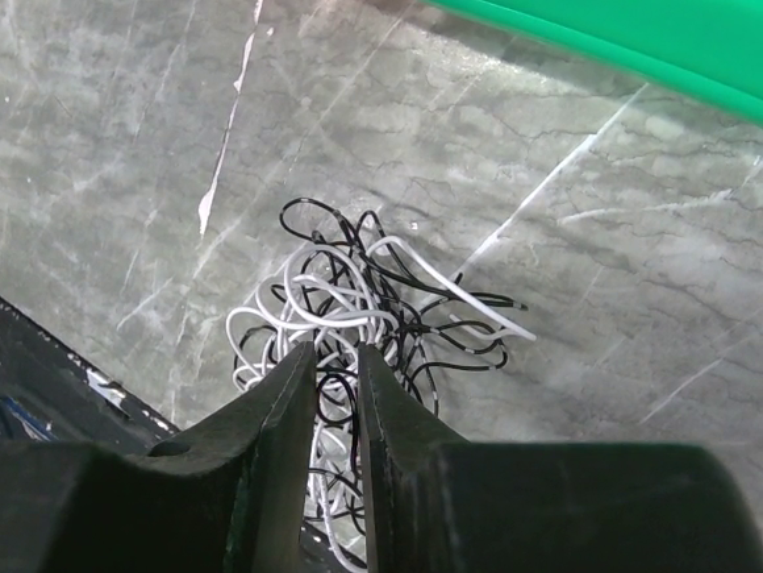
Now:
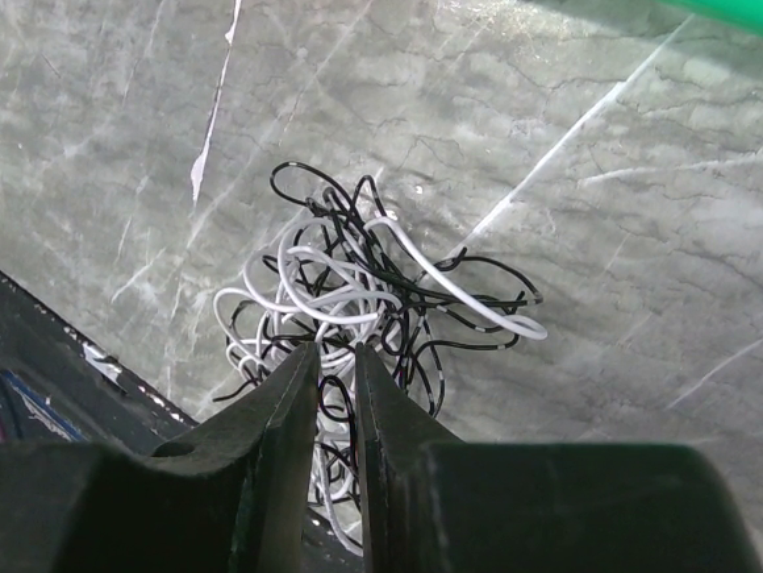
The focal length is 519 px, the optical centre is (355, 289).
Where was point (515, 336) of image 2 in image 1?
[504, 357]
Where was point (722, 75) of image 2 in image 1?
[678, 131]
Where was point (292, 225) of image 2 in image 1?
[296, 257]
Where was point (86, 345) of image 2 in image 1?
[89, 371]
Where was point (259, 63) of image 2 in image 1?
[266, 110]
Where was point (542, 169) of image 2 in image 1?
[525, 208]
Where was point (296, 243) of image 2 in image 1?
[303, 271]
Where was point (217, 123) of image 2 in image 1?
[225, 162]
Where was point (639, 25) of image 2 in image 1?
[606, 87]
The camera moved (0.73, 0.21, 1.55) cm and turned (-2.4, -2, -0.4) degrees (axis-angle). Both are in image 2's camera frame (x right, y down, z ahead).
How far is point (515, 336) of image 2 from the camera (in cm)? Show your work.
Same point in image 1: (504, 357)
Lens distortion: small
Corrected for the turn = (504, 357) rotated by (2.4, 2, 0.4) degrees = (523, 337)
Shift in x = 523 − 515 = 8 px, too small to triangulate
Depth ≈ 16.8 cm
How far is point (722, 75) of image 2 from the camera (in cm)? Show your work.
Same point in image 1: (678, 131)
Lens distortion: small
Corrected for the turn = (678, 131) rotated by (2.4, 2, 0.4) degrees = (710, 105)
Shift in y = 105 − 75 = 30 px
Pixels from centre = 105 − 289 = -184 px
Depth = (focal length × move down − pixels from centre × move ahead) / shift = (519 × 0.21 − (-184) × 1.55) / 30 = (108.99 − (-285.2)) / 30 = 394.19 / 30 = 13.1 cm
